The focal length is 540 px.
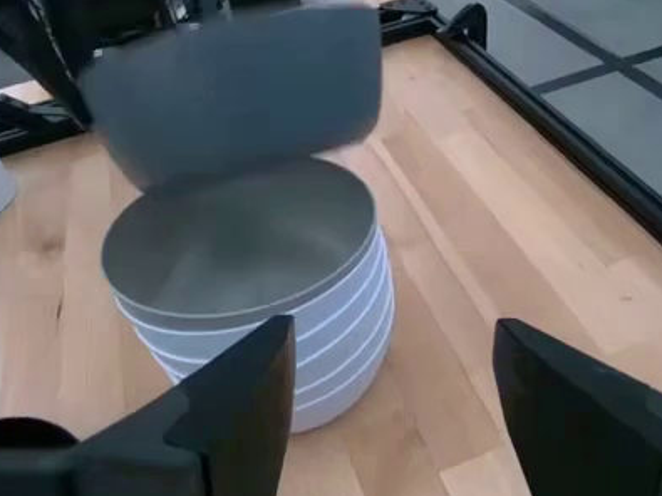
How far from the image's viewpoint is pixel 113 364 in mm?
431

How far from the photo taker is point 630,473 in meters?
0.064

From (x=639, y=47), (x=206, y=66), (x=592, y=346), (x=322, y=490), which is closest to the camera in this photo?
(x=206, y=66)

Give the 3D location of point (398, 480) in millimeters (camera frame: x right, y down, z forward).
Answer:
(42, 143, 330)

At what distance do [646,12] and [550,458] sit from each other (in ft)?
9.541

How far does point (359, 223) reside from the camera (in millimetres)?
313

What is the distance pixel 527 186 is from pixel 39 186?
1.753ft

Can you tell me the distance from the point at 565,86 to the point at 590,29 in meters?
0.513

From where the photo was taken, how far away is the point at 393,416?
14.22 inches

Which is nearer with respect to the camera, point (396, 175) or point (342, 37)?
point (342, 37)

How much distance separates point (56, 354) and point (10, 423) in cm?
12.0

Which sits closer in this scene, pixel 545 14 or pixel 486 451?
pixel 486 451

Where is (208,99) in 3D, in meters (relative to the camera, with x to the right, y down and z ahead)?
(-0.055, -0.066, 0.247)

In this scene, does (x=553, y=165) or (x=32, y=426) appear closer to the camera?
(x=32, y=426)

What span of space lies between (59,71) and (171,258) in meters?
0.117

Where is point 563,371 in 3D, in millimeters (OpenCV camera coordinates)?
(35, 19, 80)

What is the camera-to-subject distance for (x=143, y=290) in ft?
0.998

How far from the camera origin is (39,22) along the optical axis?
24.7cm

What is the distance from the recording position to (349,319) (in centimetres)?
30.6

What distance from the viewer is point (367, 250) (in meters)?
0.302

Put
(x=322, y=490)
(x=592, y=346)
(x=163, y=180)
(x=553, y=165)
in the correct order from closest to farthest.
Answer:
(x=163, y=180) → (x=322, y=490) → (x=592, y=346) → (x=553, y=165)

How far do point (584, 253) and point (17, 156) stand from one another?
0.658 m

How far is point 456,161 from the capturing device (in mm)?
541
